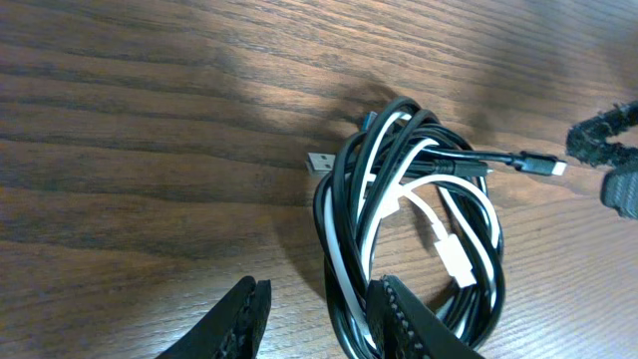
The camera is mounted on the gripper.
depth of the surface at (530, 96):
216 mm
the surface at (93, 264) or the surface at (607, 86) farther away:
The surface at (607, 86)
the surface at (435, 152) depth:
143 mm
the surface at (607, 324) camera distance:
241 mm
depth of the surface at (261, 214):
124 mm
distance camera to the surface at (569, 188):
231 mm
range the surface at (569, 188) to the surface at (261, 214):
228 mm
